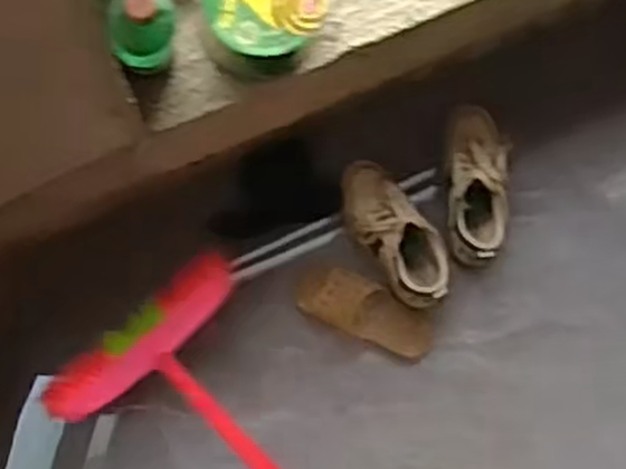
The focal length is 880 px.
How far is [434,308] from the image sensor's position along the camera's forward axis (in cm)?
136.9

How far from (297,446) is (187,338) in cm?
25.6

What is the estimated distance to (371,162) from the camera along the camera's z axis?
139.7 centimetres

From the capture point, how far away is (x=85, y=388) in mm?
1215

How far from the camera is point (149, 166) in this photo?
1187 mm

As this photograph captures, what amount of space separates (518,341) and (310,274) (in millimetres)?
345

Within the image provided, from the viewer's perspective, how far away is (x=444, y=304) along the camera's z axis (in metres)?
1.374

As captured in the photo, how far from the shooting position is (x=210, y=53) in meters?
1.081

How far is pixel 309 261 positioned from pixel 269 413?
232 mm

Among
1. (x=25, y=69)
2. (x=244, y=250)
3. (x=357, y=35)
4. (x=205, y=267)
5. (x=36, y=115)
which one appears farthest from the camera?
(x=244, y=250)

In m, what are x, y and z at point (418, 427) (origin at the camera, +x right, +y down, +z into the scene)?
(0.162, 0.297, 1.350)

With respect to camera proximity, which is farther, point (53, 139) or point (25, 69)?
point (53, 139)

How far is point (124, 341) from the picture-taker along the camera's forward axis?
48.12 inches

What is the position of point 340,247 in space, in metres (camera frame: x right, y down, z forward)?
(0.041, 0.021, 1.345)

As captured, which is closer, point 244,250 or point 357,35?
point 357,35

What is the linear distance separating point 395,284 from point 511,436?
0.307 m

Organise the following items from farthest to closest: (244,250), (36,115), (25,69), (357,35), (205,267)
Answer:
1. (244,250)
2. (205,267)
3. (357,35)
4. (36,115)
5. (25,69)

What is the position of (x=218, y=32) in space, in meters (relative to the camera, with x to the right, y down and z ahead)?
(-0.105, -0.220, 0.989)

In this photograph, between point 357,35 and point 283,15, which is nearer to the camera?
point 283,15

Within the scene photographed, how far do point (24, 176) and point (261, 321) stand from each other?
0.443 m

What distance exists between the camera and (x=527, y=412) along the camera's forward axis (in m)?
1.382

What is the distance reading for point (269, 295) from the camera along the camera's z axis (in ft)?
4.239

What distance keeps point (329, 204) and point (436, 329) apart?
256 millimetres
